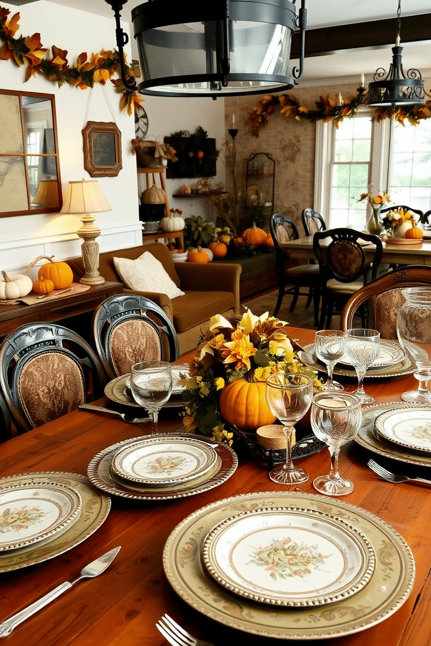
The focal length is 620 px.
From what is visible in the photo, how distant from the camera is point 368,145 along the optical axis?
7.62 metres

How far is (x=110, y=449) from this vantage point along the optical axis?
1.38 m

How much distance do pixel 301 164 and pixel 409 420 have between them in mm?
6939

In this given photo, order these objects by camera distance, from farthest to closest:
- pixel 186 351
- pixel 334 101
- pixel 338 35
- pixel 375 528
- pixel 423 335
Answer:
pixel 334 101
pixel 338 35
pixel 186 351
pixel 423 335
pixel 375 528

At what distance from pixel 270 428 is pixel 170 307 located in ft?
9.52

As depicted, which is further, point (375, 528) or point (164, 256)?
point (164, 256)

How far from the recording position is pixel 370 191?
7.36 m

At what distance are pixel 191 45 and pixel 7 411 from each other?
3.53ft

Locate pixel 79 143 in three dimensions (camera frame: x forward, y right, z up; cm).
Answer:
(440, -96, 126)

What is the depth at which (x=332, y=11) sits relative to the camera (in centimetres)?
468

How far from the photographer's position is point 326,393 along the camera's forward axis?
46.9 inches

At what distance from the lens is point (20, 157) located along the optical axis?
12.9ft

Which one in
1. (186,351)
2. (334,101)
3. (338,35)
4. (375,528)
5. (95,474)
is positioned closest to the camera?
(375,528)

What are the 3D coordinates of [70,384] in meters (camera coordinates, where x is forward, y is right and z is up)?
(1.98, -0.46, -0.20)

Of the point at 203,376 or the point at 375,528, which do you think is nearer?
the point at 375,528

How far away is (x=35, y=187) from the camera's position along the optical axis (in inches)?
160

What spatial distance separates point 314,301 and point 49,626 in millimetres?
5081

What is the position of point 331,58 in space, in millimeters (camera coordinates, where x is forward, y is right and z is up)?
(6252, 1168, 2657)

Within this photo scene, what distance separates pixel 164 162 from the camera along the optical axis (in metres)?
6.19

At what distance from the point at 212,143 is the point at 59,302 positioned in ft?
15.4

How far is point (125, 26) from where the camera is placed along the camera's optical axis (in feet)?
15.8

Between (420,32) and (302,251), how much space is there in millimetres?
1932

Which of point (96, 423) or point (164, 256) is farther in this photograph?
point (164, 256)
